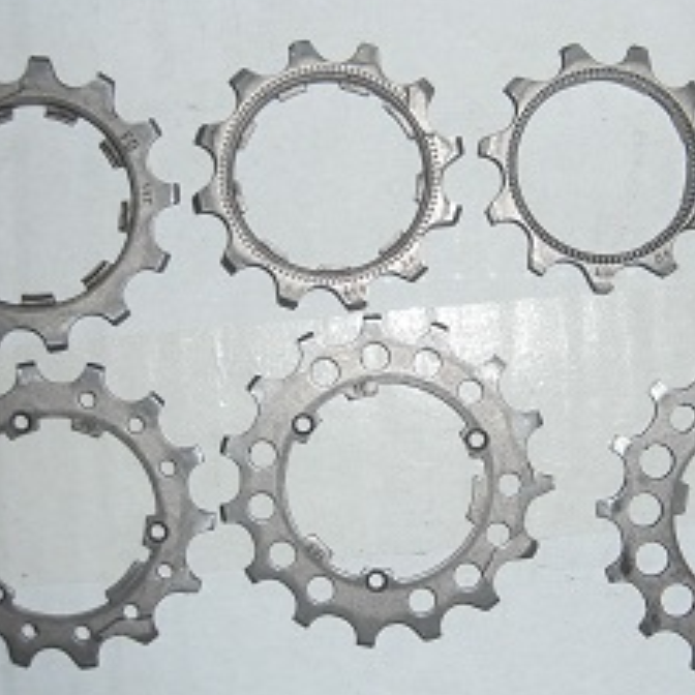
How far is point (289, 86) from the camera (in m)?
0.252
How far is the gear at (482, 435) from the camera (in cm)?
25.7
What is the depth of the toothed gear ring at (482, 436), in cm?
25.7
